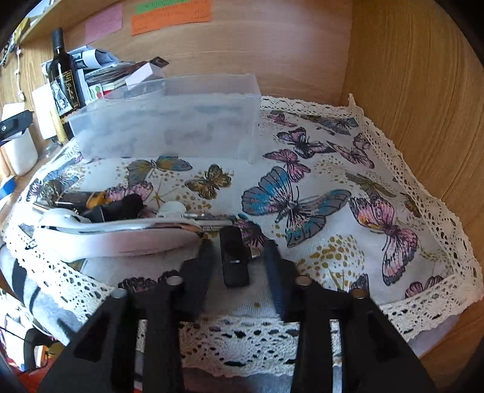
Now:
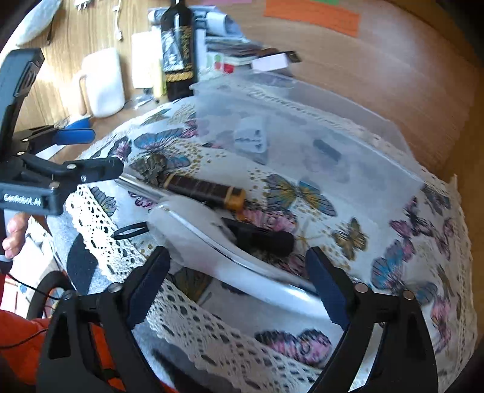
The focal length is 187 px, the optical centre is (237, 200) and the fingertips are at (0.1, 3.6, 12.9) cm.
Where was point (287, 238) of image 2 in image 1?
[133, 199]
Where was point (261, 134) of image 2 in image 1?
[129, 134]
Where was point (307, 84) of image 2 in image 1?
[170, 78]
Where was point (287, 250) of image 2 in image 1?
[136, 210]
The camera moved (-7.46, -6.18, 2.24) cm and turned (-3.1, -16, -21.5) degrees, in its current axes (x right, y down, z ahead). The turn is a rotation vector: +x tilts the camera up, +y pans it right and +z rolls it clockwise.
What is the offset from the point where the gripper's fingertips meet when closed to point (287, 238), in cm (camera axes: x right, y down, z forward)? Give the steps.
Same point in image 1: (133, 199)
Lens distortion: too large to triangulate
Depth ~ 13.1 cm
Right of the camera ~ 3.7 cm
Down from the camera ~ 2.8 cm
From the fingertips = (right, down, depth) - fingertips = (3.7, 2.8, 13.1) - (0.1, 3.6, 12.9) = (3.6, -0.8, 0.2) cm
Would the fingertips close on that exact spot? maybe
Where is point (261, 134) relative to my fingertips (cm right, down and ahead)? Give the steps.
Same point in image 1: (129, 134)
Lens distortion: too large to triangulate
Depth ~ 17.7 cm
Right of the camera ~ 2.4 cm
Down from the camera ~ -6.5 cm
From the fingertips = (right, down, depth) - fingertips = (2.4, -6.5, 17.7) - (0.1, 3.6, 12.9) = (2.3, -10.1, 4.8) cm
Would the fingertips close on that exact spot? no
